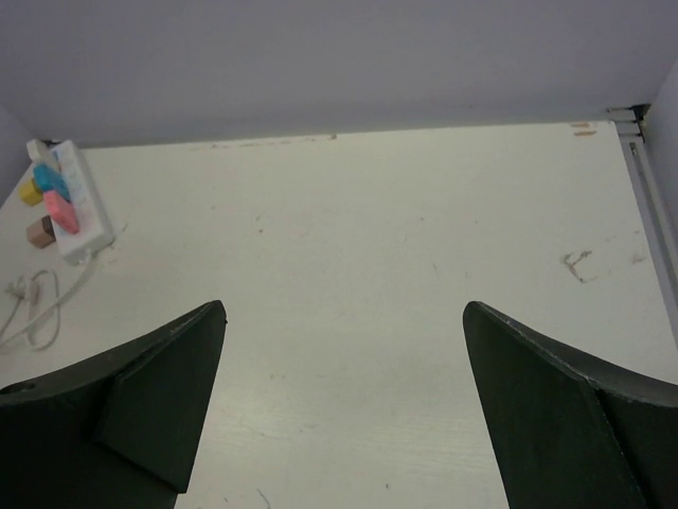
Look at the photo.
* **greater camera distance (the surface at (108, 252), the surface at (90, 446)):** the surface at (108, 252)
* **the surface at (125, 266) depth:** 0.664 m
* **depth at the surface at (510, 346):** 0.109 m
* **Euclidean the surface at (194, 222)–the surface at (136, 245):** 0.104 m
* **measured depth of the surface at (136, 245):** 0.683 m
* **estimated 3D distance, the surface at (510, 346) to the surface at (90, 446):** 0.095 m
